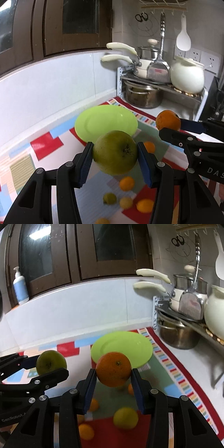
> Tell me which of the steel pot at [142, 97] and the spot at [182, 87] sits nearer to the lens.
The spot at [182, 87].
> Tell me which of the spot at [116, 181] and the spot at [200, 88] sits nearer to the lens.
The spot at [116, 181].
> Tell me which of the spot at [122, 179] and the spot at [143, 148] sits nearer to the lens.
The spot at [143, 148].
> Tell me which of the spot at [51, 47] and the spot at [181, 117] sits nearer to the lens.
The spot at [51, 47].
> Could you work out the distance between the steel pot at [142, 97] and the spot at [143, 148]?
37.5 centimetres.
